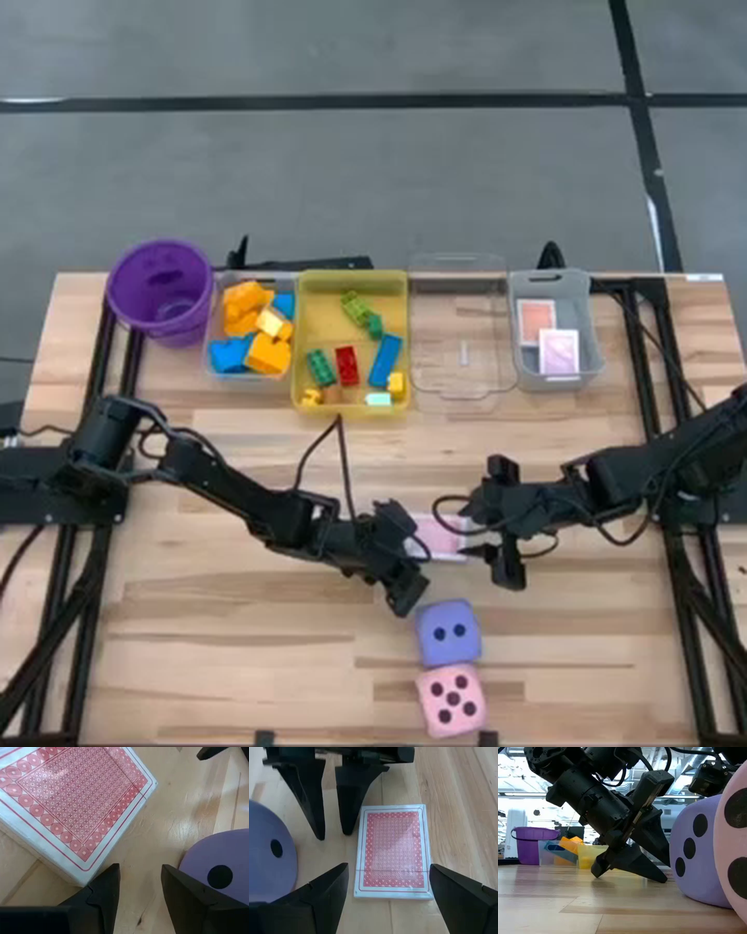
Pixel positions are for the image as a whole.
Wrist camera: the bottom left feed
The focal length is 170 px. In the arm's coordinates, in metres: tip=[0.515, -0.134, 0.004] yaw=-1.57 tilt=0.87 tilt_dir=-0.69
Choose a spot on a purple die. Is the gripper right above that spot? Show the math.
Purple die: at (241, 872)
Spot straight below the gripper: (131, 873)
Gap right in the image ~ 0.044 m
Gap up in the image ~ -0.001 m
Image right, in the arm's axes = (cos(yaw), sin(yaw)) = (cos(-1.57), sin(-1.57)) = (0.001, -1.000)
Image up, in the arm's axes = (-sin(yaw), cos(yaw)) = (1.000, 0.001)
Move = gap right * image right + gap up * image up = 0.044 * (0.001, -1.000) + (-0.001) * (1.000, 0.001) = (-0.001, -0.044) m
New position = tip + move = (0.515, -0.134) + (-0.001, -0.044) = (0.514, -0.178) m
Length of the move = sqrt((-0.001)**2 + (-0.044)**2) = 0.044 m
Lined up (within 0.02 m)? 0.044 >= 0.02, so no
